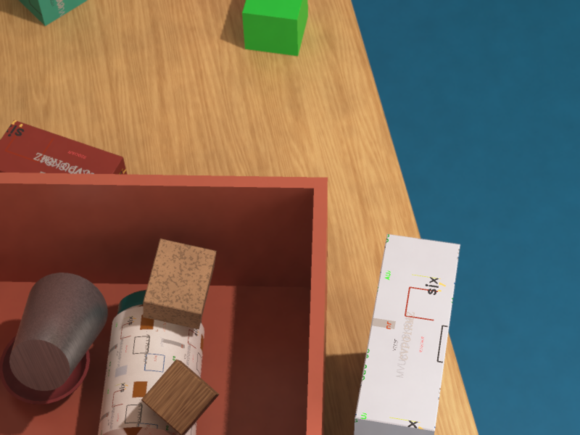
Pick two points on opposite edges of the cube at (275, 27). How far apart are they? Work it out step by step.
Physical span ≈ 6.7 cm
Opposite edges: (243, 27), (304, 27)
Apparent span = 304 − 243 = 61 px
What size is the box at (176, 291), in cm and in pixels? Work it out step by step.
Physical span ≈ 6.9 cm
Opposite edges: (169, 322), (188, 245)
Apparent span = √((188 − 169)² + (322 − 245)²) = 79 px
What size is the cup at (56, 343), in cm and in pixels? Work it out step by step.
Physical span ≈ 11.0 cm
Opposite edges: (42, 390), (77, 275)
Apparent span = √((77 − 42)² + (390 − 275)²) = 120 px
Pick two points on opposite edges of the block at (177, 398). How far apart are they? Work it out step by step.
Physical span ≈ 4.4 cm
Opposite edges: (162, 417), (198, 376)
Apparent span = √((198 − 162)² + (417 − 376)²) = 55 px
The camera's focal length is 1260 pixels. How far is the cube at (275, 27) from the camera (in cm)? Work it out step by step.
Depth = focal length × physical span ÷ apparent span = 1260 × 6.7 ÷ 61 = 138.4 cm
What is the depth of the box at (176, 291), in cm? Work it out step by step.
Depth = focal length × physical span ÷ apparent span = 1260 × 6.9 ÷ 79 = 110.1 cm
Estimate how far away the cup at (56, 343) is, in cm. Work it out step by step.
Depth = focal length × physical span ÷ apparent span = 1260 × 11.0 ÷ 120 = 115.5 cm
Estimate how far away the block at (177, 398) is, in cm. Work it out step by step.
Depth = focal length × physical span ÷ apparent span = 1260 × 4.4 ÷ 55 = 100.8 cm
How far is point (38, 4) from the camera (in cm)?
138.5
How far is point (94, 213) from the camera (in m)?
1.117
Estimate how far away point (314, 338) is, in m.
0.993
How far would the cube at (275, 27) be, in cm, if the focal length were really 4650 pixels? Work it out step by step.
Depth = focal length × physical span ÷ apparent span = 4650 × 6.7 ÷ 61 = 510.7 cm
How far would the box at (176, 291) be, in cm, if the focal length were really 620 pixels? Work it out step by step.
Depth = focal length × physical span ÷ apparent span = 620 × 6.9 ÷ 79 = 54.2 cm
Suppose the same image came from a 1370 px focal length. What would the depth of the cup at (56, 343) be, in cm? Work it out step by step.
Depth = focal length × physical span ÷ apparent span = 1370 × 11.0 ÷ 120 = 125.6 cm
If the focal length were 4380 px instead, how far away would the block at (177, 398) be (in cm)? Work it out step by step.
Depth = focal length × physical span ÷ apparent span = 4380 × 4.4 ÷ 55 = 350.4 cm
